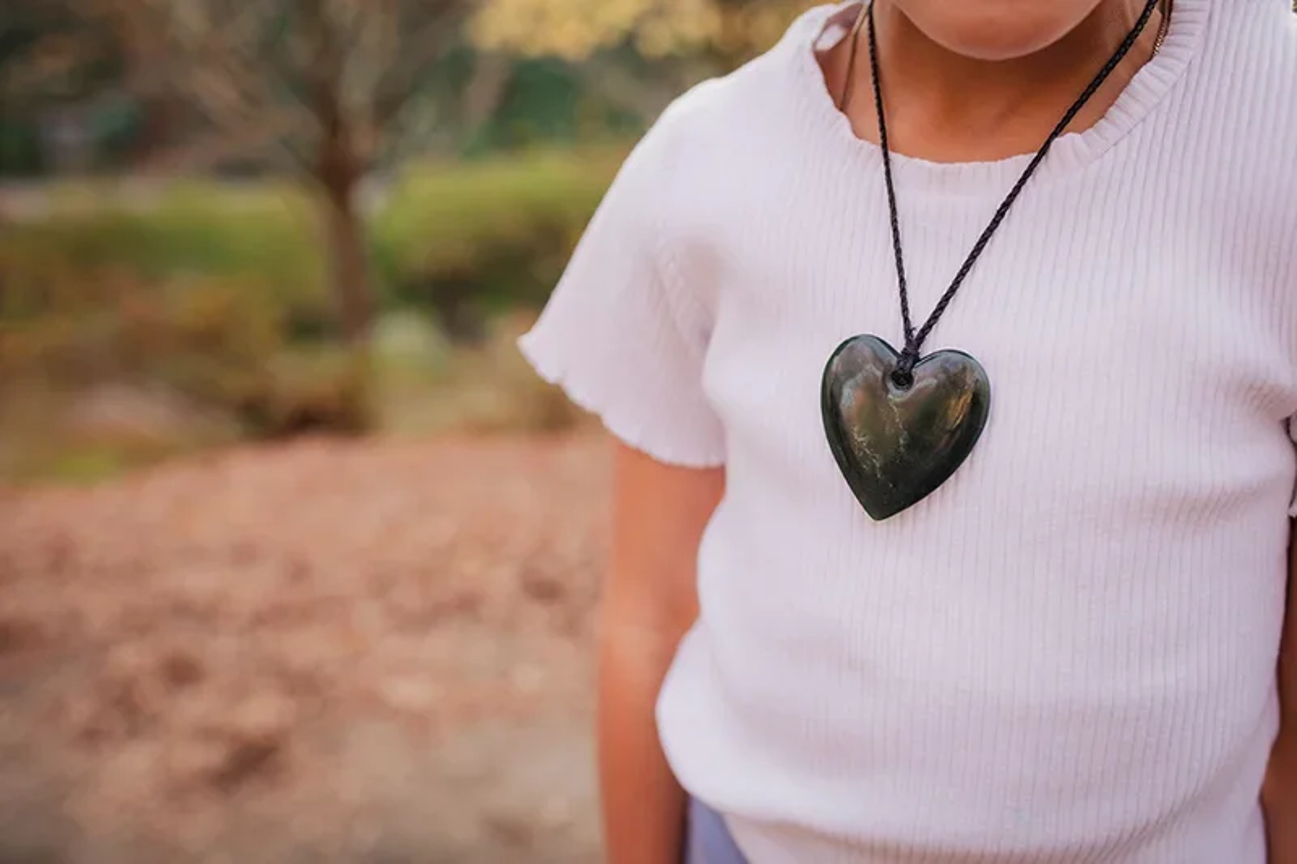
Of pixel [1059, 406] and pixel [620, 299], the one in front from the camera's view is pixel [1059, 406].
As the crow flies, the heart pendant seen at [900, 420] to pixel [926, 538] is 5.0 centimetres.
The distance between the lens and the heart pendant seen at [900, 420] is 76.7 centimetres.
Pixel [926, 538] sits 77.4 centimetres from the camera.
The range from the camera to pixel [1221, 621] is 77.2 centimetres.
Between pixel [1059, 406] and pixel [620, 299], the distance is 21.8 centimetres.
